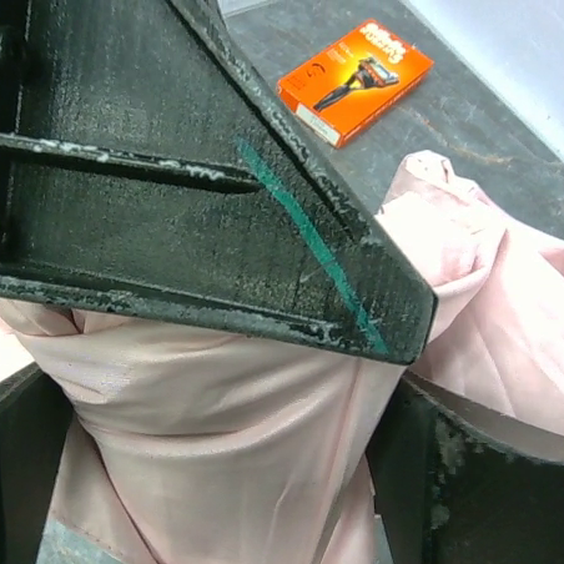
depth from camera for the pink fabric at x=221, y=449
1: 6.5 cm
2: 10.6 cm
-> 2
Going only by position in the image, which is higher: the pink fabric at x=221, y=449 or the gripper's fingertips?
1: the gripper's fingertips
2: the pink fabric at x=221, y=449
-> 1
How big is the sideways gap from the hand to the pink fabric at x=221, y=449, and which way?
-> Right 0.2 cm.
